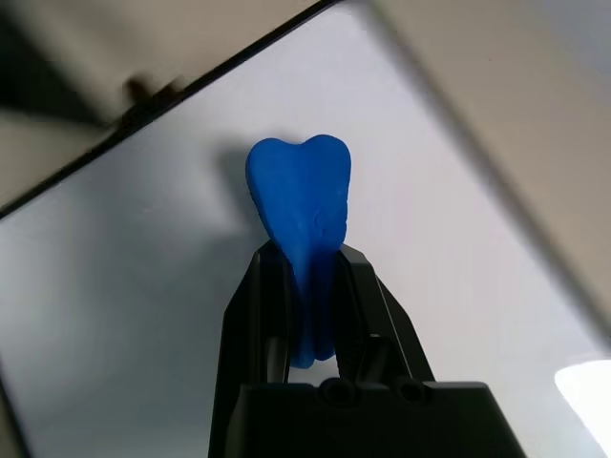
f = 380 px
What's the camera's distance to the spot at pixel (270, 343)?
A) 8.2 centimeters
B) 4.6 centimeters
A
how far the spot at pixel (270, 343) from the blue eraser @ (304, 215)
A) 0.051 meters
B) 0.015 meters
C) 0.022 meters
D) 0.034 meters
A
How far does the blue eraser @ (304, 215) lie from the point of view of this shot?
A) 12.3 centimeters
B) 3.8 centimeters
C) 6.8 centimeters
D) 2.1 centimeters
A
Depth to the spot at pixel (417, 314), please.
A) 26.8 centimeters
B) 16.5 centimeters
B
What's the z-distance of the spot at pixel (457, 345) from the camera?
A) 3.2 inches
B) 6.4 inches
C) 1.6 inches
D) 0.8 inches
B
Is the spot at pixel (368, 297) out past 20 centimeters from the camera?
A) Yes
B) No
B
